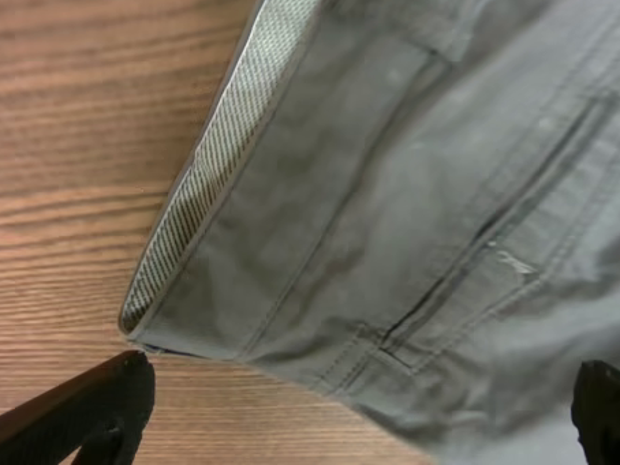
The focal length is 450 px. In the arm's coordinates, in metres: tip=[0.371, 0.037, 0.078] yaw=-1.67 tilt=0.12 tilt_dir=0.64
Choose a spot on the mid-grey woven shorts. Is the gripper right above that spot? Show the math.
Mid-grey woven shorts: pixel (484, 203)
Going straight down, the gripper lands at: (380, 233)
Error right in the image ≈ 0.038 m
Error up in the image ≈ 0.012 m
Image right, in the arm's axes = (cos(yaw), sin(yaw)) = (cos(-1.67), sin(-1.67)) = (-0.099, -0.995)
Image up, in the arm's axes = (-sin(yaw), cos(yaw)) = (0.995, -0.099)
Move = error right · image right + error up · image up = 0.038 · (-0.099, -0.995) + 0.012 · (0.995, -0.099) = (0.008, -0.039) m
New position = tip + move = (0.371, 0.037) + (0.008, -0.039) = (0.379, -0.002) m
Distance to move = √(0.008² + (-0.039)²) = 0.040 m
Lined up (within 0.02 m)? 0.040 ≥ 0.02, so no
